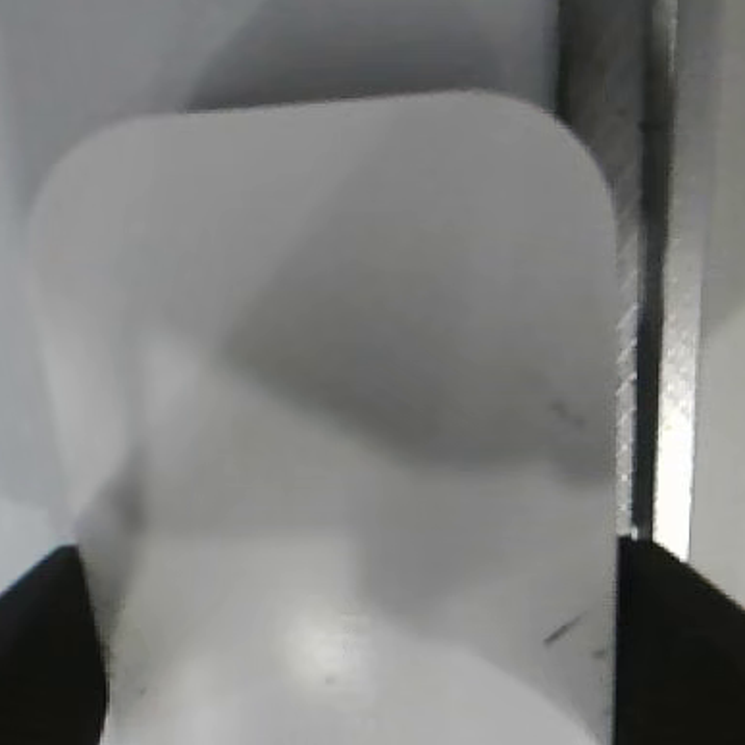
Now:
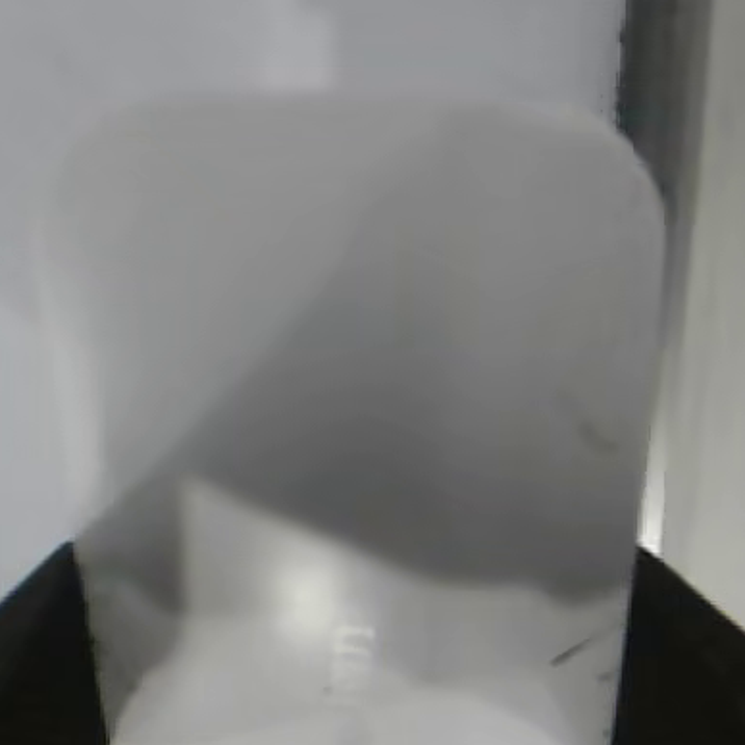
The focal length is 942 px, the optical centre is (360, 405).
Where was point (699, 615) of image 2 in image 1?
on the gripper
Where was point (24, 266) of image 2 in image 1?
out of view
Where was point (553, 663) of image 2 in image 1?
moved
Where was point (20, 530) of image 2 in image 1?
out of view
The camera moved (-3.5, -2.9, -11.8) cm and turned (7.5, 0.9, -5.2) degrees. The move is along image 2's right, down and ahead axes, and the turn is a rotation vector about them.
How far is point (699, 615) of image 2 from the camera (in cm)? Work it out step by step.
In image 1: it moves with the camera, so can't triangulate
Depth ~ 9.6 cm
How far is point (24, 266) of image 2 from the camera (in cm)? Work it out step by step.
In image 1: out of view, so can't triangulate
Depth ~ 23.4 cm
